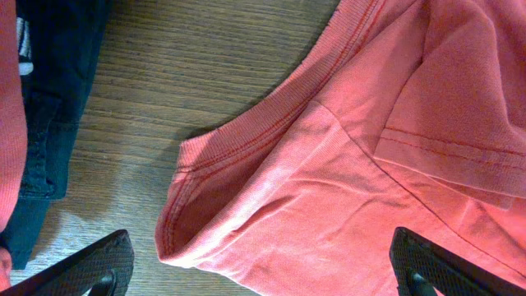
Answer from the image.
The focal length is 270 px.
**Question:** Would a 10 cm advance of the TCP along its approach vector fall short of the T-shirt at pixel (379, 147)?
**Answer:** No

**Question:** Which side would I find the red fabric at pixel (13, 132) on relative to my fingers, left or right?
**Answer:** left

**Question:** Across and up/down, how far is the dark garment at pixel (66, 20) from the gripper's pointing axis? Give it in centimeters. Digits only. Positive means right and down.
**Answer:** -8.2, -7.2

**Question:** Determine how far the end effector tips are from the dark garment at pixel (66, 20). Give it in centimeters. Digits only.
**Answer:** 12.0

